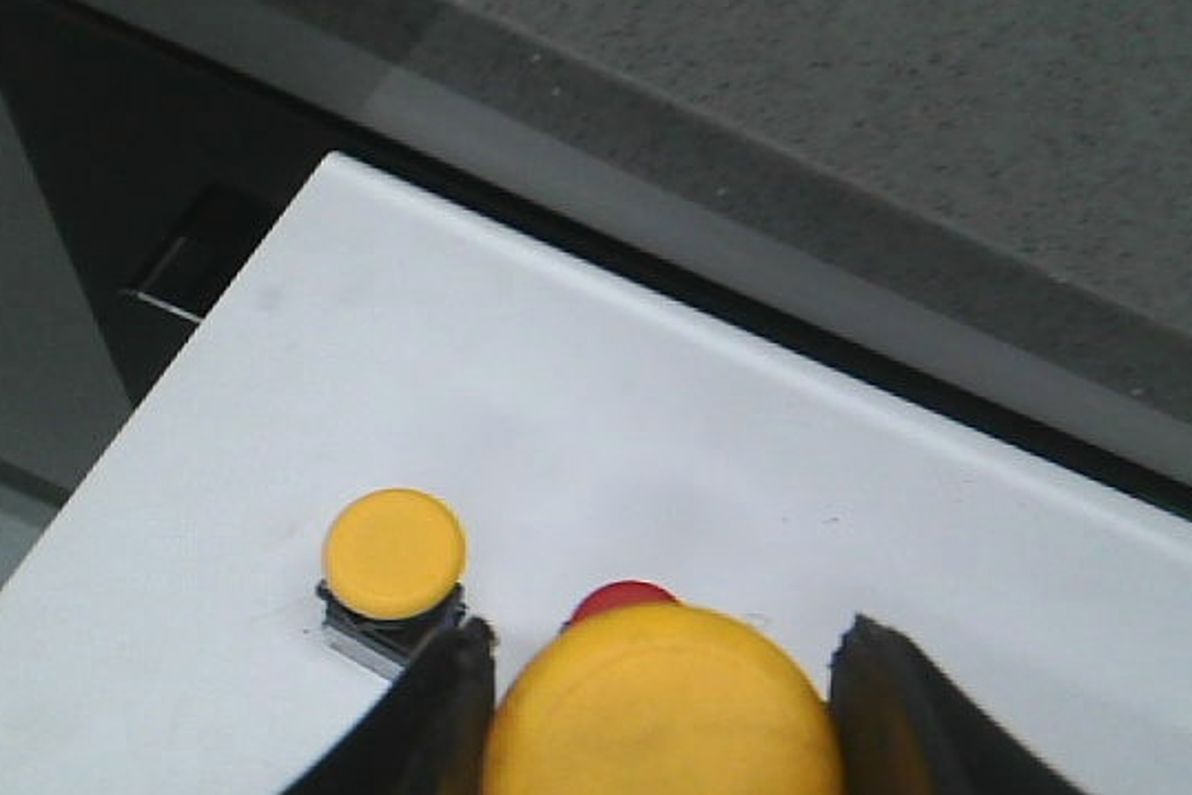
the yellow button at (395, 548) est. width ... 37 millimetres
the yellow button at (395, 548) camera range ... 300 millimetres
